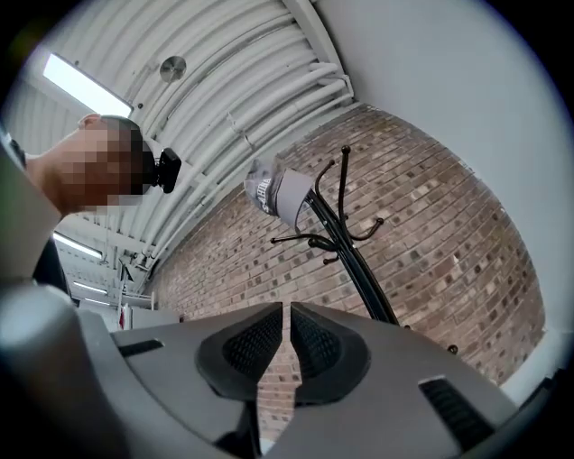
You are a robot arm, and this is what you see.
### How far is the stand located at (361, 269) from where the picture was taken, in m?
~0.321m

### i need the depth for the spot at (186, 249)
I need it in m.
~1.552m

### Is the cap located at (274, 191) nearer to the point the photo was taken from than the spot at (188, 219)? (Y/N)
Y

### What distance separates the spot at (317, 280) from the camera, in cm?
~66.2cm

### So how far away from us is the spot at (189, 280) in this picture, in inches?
~50.1in

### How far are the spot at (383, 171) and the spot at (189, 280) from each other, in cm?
~198.8cm

